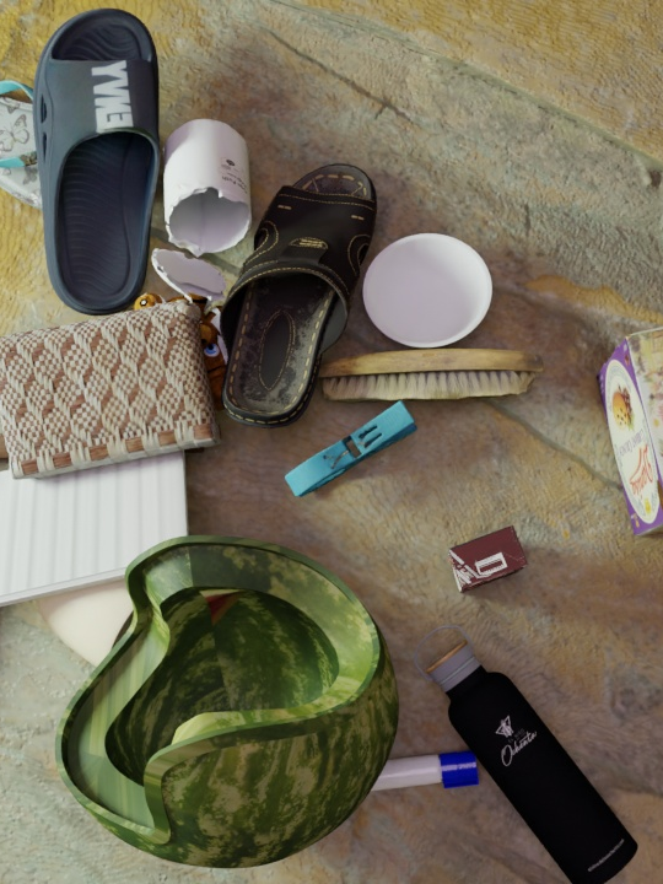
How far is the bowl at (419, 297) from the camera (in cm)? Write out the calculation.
Edge pixels: (362, 290), (492, 290)
Real size: about 11.4 cm
Size in pixels = 492 - 362 = 130 px
Focal length: about 1130 px
Distance = focal length * real size / size in pixels = 1130 * 11.4 / 130 = 99.1 cm
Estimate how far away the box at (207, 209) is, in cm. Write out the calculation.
Edge pixels: (215, 119), (192, 297)
Real size: about 15.4 cm
Size in pixels = sqrt((215 - 192)^2 + (297 - 119)^2) = 179 px
Distance = focal length * real size / size in pixels = 1130 * 15.4 / 179 = 97.2 cm
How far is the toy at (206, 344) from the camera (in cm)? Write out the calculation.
Edge pixels: (135, 300), (222, 406)
Real size: about 12.1 cm
Size in pixels = sqrt((222 - 135)^2 + (406 - 300)^2) = 137 px
Distance = focal length * real size / size in pixels = 1130 * 12.1 / 137 = 99.8 cm
